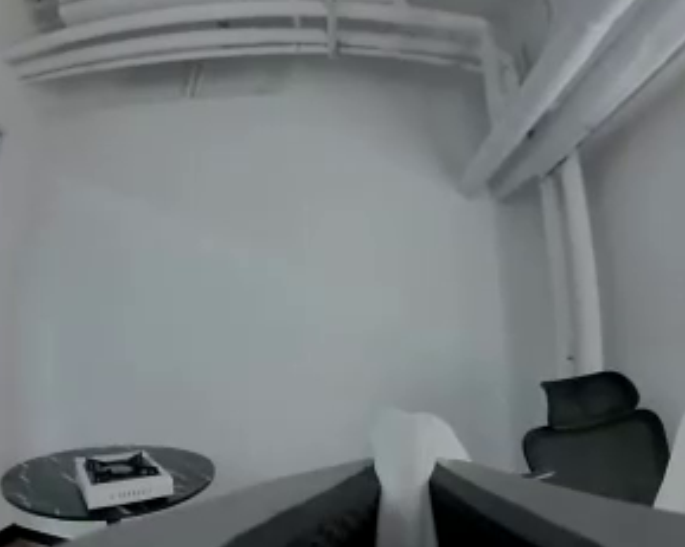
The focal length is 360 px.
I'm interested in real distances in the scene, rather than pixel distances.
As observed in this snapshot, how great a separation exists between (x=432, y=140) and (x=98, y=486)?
7.060 ft

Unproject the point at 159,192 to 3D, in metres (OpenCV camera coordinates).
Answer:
(-1.027, -0.449, 1.925)

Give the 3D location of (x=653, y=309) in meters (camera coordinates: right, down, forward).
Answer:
(1.196, 0.134, 1.072)

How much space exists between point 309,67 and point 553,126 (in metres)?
1.53

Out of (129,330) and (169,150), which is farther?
(169,150)

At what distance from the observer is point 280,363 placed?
5.616 feet

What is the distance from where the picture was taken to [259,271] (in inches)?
71.39

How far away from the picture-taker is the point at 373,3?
5.142 ft

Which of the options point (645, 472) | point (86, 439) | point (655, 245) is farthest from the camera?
point (86, 439)

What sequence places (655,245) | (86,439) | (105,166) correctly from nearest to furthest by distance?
(655,245)
(86,439)
(105,166)

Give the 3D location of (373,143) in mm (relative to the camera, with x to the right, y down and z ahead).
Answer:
(163, -744, 1967)

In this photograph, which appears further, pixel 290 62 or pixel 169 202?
pixel 290 62

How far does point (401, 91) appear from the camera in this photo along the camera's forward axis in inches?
80.78

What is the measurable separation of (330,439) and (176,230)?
1.33 metres

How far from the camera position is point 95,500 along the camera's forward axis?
32.09 inches

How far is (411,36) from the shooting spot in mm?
1713

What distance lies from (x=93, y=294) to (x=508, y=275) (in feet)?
7.41

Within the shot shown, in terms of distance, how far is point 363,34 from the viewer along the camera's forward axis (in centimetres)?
169.6

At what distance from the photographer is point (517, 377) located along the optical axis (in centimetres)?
166.3

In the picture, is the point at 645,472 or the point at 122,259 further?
the point at 122,259

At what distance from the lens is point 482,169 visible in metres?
1.61

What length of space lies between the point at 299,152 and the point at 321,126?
208 millimetres

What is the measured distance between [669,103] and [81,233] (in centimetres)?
290.6
